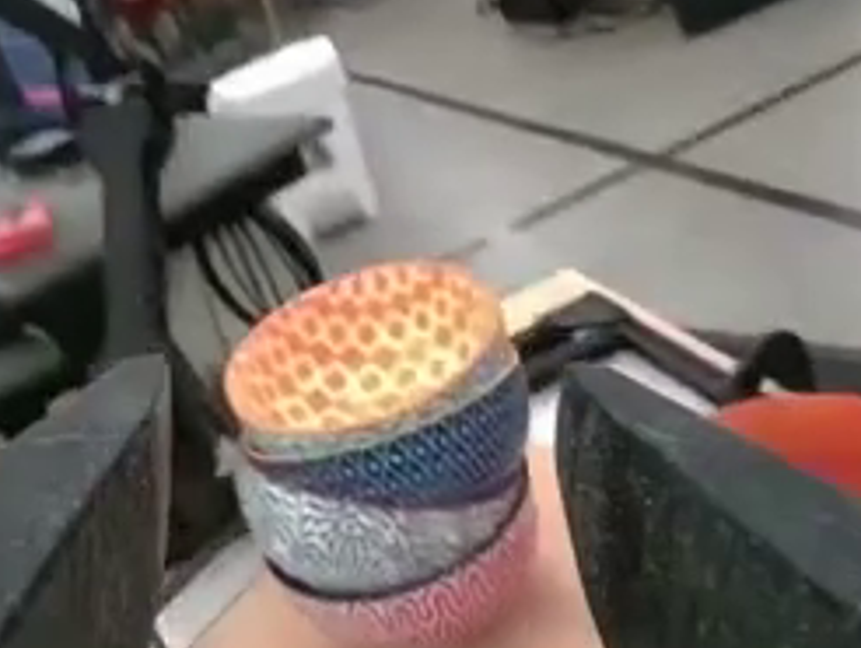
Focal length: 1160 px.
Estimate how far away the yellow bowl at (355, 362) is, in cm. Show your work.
True span ≈ 12.9 cm
Opposite edges: (225, 394), (500, 312)
Span in pixels = √((500 - 225)² + (394 - 312)²) = 287 px
Depth = focal length × true span / span in pixels = 1160 × 12.9 / 287 = 52.1 cm
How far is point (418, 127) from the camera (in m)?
4.294
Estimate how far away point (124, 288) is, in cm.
91.2
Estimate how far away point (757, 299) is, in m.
2.540
